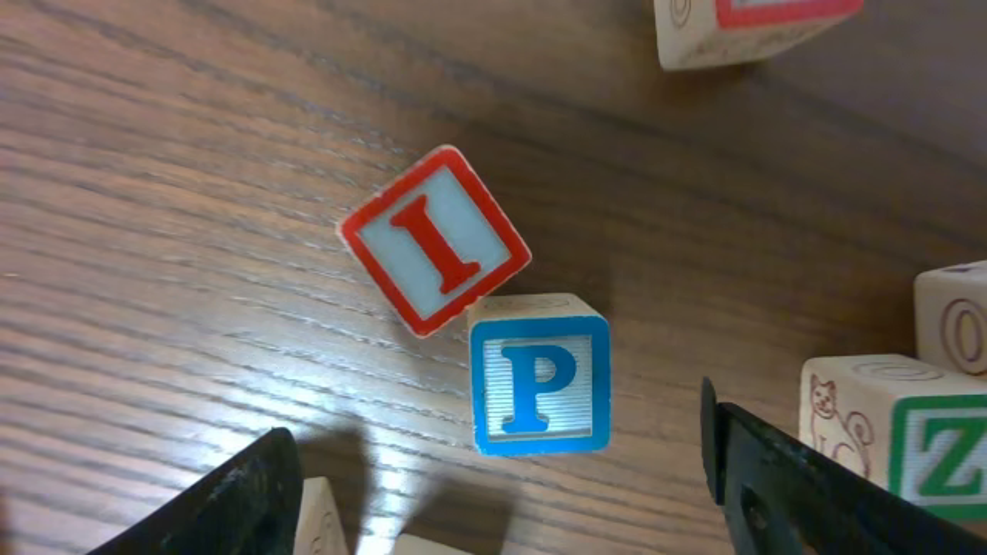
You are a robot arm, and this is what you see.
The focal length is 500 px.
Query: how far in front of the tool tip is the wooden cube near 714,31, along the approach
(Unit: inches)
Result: Roughly 1.6in ahead of the tips.
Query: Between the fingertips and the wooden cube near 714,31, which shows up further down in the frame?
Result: The fingertips are further down in the frame.
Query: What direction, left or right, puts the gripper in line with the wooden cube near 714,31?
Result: Looks like right.
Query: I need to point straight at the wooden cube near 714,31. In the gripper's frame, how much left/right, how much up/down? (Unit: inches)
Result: The gripper should go 1.8in right and 2.9in up.
